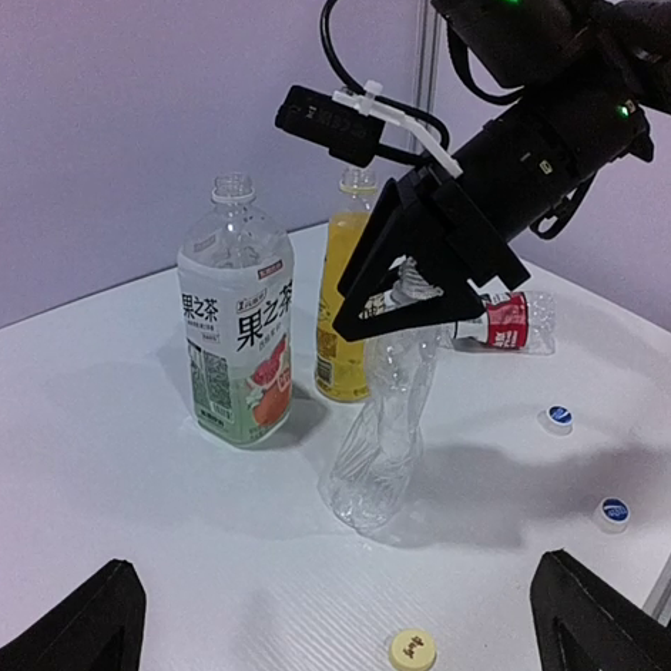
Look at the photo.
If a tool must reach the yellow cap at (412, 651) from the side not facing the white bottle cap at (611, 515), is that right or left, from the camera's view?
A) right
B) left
B
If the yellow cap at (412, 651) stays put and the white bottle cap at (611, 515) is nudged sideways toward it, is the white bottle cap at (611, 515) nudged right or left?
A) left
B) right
A
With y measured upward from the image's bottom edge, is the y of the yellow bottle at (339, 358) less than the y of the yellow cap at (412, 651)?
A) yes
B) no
B
